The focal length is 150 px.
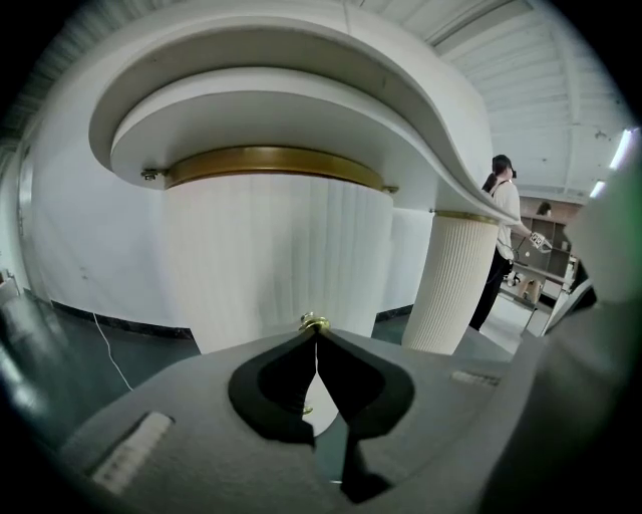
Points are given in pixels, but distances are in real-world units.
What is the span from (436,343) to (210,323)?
0.814m

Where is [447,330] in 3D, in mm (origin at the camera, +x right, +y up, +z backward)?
(539, -321, -491)

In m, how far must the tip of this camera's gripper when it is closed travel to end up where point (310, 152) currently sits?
0.150

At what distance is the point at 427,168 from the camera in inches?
4.93

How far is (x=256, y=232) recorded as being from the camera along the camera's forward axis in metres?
0.113

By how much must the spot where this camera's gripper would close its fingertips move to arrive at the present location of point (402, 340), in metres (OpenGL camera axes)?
(0.440, -0.414, -0.593)

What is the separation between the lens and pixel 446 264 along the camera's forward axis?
47.6 centimetres

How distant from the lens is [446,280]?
18.85 inches

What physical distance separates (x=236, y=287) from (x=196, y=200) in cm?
8.4

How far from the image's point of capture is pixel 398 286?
35.60 inches

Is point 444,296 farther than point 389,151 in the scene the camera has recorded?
Yes

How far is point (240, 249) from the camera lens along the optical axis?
0.114m

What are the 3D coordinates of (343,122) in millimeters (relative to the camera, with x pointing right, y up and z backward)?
(13, 77, -71)

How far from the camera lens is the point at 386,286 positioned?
2.880ft

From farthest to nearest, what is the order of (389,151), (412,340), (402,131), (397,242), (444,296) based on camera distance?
1. (397,242)
2. (412,340)
3. (444,296)
4. (389,151)
5. (402,131)

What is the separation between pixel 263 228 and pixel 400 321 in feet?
3.610

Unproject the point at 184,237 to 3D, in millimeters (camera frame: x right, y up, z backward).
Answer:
(-125, 16, -111)

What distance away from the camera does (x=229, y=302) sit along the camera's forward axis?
0.121m

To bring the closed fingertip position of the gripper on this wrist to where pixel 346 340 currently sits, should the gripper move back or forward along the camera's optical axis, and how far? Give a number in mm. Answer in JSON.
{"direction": "back", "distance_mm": 25}

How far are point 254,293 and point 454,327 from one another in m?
0.767

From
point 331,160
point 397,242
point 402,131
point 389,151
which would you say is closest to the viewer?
point 402,131

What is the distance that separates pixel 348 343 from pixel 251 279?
9.0cm

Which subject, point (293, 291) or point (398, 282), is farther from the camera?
point (398, 282)

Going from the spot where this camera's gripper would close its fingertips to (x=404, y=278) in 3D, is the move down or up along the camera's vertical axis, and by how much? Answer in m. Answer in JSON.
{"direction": "down", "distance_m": 0.097}

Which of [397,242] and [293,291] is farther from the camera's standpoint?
[397,242]

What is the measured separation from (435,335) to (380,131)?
77.5cm

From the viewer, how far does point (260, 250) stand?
116mm
